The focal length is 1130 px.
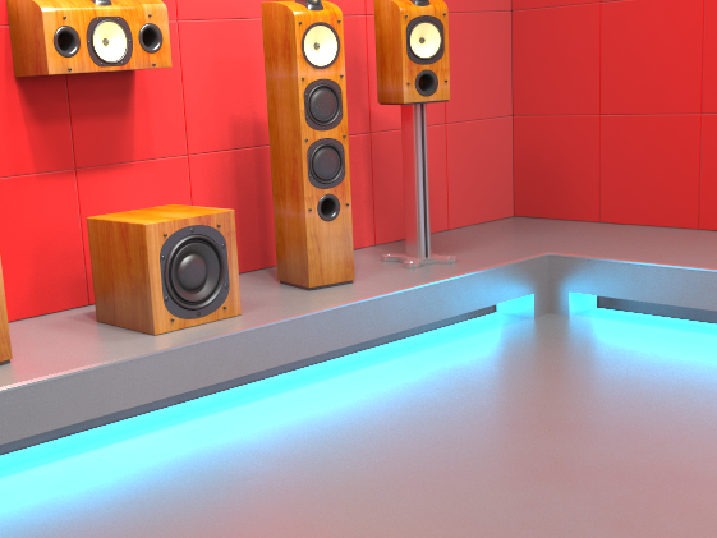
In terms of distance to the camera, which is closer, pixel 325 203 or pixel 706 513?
pixel 706 513

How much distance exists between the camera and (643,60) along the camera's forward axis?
518cm

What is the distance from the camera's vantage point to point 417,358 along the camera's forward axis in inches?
163

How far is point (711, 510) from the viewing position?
105 inches

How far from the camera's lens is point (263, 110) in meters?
4.60

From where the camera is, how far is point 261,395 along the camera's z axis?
12.3 ft

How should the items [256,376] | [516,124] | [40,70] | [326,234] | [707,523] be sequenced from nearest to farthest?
[707,523]
[40,70]
[256,376]
[326,234]
[516,124]

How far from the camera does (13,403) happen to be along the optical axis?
304 centimetres

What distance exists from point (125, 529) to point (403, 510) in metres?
0.67

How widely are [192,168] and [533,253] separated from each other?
56.8 inches

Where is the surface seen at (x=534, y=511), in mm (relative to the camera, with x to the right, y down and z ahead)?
(417, 577, 2701)

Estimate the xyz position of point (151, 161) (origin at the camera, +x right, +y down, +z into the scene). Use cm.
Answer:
(-78, -40, 423)

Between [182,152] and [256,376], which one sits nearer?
[256,376]

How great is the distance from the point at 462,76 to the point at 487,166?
475mm

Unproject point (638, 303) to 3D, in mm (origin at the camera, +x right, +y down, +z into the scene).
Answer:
(1127, 143, 4684)

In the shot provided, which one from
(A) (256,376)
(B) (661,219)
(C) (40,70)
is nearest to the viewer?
(C) (40,70)

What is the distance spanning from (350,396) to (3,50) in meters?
1.64

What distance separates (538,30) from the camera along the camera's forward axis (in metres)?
5.55

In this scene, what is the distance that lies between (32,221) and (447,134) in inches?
86.8

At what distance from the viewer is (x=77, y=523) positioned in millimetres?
2716

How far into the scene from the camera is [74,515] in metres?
2.77

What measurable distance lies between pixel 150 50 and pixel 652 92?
7.79 feet

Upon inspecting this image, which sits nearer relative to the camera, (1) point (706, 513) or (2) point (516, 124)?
(1) point (706, 513)
